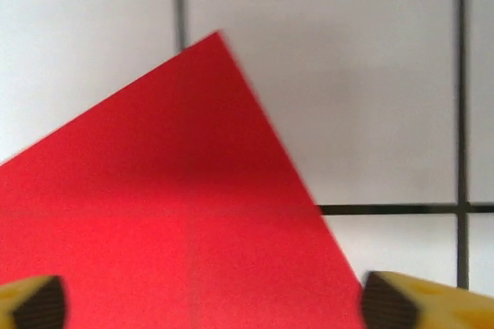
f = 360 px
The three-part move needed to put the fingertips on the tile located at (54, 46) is 0.065 m left, 0.049 m up and 0.086 m forward.
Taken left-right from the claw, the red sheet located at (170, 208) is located 0.016 m left.
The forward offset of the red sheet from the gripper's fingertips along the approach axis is 0.052 m.
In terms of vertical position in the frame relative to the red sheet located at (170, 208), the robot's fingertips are further down.
